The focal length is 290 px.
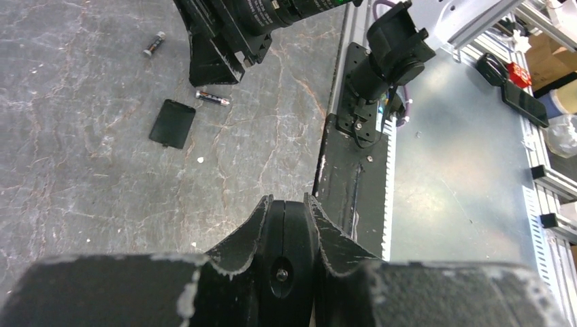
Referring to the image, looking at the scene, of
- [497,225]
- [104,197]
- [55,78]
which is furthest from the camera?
[497,225]

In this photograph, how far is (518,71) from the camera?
2.571 ft

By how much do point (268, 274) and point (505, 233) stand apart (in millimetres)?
614

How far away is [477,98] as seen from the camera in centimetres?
67.3

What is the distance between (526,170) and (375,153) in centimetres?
43.2

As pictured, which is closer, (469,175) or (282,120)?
(282,120)

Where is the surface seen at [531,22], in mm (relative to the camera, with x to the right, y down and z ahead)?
(848, -500, 1031)

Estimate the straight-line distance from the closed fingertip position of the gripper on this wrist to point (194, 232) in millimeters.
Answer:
205

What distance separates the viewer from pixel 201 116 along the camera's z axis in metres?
0.372

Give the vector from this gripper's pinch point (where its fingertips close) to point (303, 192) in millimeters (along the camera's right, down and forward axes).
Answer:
(16, 19, 244)

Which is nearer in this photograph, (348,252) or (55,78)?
(348,252)

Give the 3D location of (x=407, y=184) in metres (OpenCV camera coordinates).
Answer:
(0.185, 0.035, 0.474)

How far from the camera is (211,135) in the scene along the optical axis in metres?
0.367

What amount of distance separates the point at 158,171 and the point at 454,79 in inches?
25.40

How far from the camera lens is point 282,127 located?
0.416 meters

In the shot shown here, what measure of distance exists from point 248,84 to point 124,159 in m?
0.193

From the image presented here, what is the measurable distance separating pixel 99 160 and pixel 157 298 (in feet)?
1.088

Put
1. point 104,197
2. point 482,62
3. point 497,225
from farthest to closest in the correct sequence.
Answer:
point 482,62 → point 497,225 → point 104,197

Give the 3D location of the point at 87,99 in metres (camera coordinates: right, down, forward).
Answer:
(-0.228, -0.071, 0.321)

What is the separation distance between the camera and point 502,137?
2.152ft

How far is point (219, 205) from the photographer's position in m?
0.340

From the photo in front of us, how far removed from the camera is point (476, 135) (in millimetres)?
615

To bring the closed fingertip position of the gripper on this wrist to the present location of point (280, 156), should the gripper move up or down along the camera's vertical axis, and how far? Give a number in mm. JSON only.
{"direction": "up", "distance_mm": 29}

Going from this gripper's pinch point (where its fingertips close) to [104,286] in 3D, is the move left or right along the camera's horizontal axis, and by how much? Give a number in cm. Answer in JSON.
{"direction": "left", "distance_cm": 1.9}

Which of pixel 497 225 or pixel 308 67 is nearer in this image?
pixel 308 67

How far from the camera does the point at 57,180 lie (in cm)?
28.2

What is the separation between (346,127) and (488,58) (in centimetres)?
50.6
